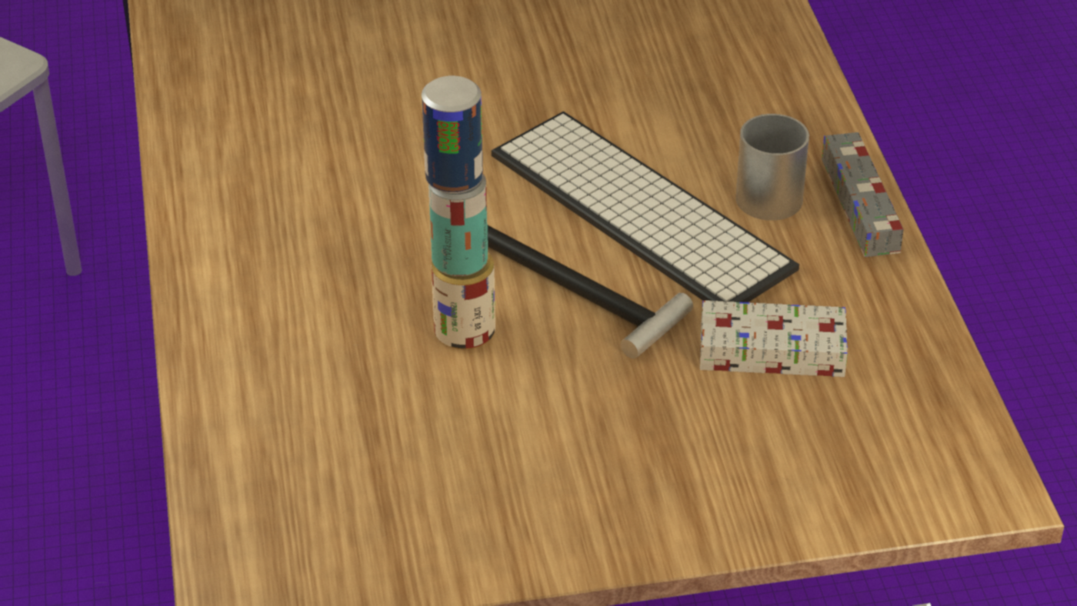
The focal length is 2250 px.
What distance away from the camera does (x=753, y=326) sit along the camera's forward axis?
8.746 feet

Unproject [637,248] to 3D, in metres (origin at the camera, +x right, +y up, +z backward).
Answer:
(0.124, 0.068, -2.817)

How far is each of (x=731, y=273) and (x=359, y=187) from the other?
0.510 metres

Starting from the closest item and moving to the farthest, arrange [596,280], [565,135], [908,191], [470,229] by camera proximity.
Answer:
1. [470,229]
2. [596,280]
3. [565,135]
4. [908,191]

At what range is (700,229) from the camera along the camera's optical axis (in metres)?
2.838

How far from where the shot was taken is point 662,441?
257.7 cm

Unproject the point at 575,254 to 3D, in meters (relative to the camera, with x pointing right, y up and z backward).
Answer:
(0.046, 0.062, -2.829)

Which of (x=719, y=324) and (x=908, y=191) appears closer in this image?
(x=719, y=324)

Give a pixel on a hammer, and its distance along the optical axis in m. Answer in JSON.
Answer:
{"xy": [598, 294], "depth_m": 2.737}

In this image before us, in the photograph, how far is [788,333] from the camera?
8.716ft

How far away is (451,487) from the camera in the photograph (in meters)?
2.521

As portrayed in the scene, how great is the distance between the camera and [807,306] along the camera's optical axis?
106.02 inches

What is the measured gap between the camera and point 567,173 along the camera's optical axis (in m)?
2.926

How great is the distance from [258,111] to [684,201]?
609mm

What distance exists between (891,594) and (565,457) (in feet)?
3.709

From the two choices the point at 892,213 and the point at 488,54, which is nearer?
the point at 892,213

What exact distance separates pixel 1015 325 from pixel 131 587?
5.286ft

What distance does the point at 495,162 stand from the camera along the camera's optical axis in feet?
9.748
